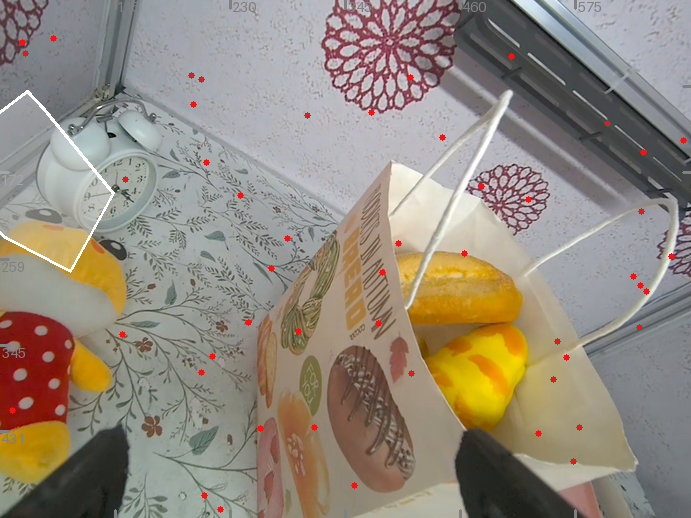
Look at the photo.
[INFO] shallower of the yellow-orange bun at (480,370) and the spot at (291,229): the yellow-orange bun at (480,370)
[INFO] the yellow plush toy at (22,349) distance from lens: 23.2cm
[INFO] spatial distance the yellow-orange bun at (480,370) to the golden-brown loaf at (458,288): 5.7cm
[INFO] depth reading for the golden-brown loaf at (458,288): 29.4cm
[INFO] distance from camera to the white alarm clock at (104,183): 34.1cm
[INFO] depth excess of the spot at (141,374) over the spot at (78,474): 26.1cm
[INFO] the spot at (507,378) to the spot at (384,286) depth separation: 5.9cm
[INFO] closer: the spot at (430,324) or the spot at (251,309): the spot at (430,324)
